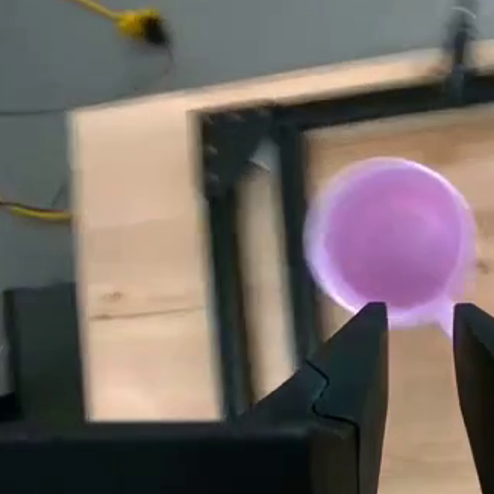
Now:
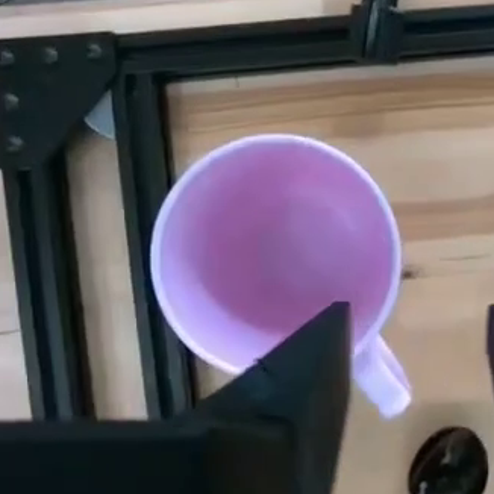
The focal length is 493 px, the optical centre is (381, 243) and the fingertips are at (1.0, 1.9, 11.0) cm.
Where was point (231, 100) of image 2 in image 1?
[351, 140]
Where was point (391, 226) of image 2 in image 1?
[472, 224]
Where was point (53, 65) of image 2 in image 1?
[234, 124]
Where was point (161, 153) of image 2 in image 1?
[302, 180]
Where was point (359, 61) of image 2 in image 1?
[443, 107]
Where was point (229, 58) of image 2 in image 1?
[350, 110]
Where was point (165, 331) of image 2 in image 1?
[307, 308]
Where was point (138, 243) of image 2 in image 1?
[287, 245]
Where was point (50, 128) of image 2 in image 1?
[230, 166]
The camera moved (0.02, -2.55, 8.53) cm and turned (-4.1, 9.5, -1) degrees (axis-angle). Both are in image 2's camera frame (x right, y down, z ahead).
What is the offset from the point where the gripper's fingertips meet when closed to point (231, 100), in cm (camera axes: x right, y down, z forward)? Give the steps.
Match in image 1: (351, 140)
Lens distortion: small
Corrected for the turn = (351, 140) rotated by (4.1, -9.5, 1) degrees = (268, 98)
Shift in x = 268 − 231 = 37 px
Pixels from centre = 268 − 381 = -113 px
Depth = (focal length × move right − pixels from centre × move ahead) ÷ shift = (493 × 0.02 − (-113) × 8.53) ÷ 37 = (9.86 − (-963.89)) ÷ 37 = 973.75 ÷ 37 = 26.3 cm
Right of the camera = (x − centre x) × depth ÷ focal length = (231 − 381) × 26.3 ÷ 493 = -8.0 cm
Down from the camera = (y − centre y) × depth ÷ focal length = (100 − 243) × 26.3 ÷ 493 = -7.6 cm
From the fingertips = (right, down, depth) − fingertips = (-8.0, -7.6, 26.3) − (1.0, 1.9, 11.0) = (-9.0, -9.5, 15.3) cm
Between the fingers? no
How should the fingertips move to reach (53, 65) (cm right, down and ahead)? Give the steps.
Match in image 1: (234, 124)
Lens distortion: small
Corrected for the turn = (234, 124) rotated by (4.1, -9.5, 1) degrees = (138, 73)
Shift in x = 138 − 53 = 85 px
Pixels from centre = 138 − 381 = -243 px
Depth = (focal length × move right − pixels from centre × move ahead) ÷ shift = (493 × 0.02 − (-243) × 8.53) ÷ 85 = (9.86 − (-2072.79)) ÷ 85 = 2082.65 ÷ 85 = 24.5 cm
Right of the camera ≈ -16.6 cm
Down from the camera ≈ -9.0 cm
From the fingertips = (right, down, depth) − fingertips = (-16.6, -9.0, 24.5) − (1.0, 1.9, 11.0) = (-17.6, -10.9, 13.5) cm
Between the fingers? no
